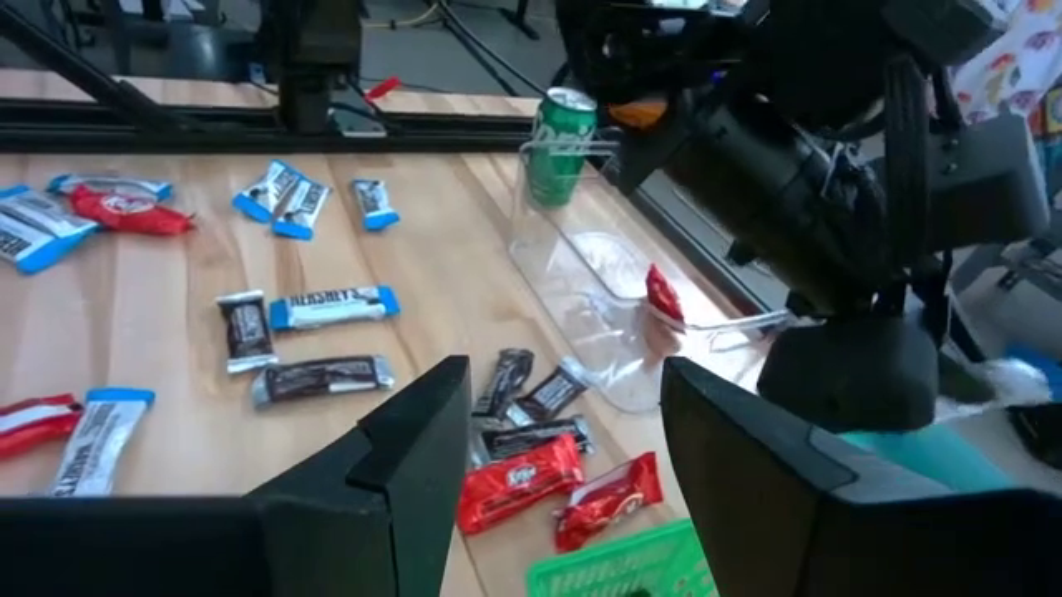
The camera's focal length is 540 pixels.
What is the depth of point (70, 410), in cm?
30.4
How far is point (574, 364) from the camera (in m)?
0.438
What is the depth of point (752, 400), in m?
0.085
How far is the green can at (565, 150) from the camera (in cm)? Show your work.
True size ~ 6.0 cm
Endpoints: (532, 138), (585, 158)
Size in pixels = sqrt((585 - 532)**2 + (158 - 138)**2) = 57 px
Distance = focal length * true size / size in pixels = 540 * 6.0 / 57 = 56.8 cm
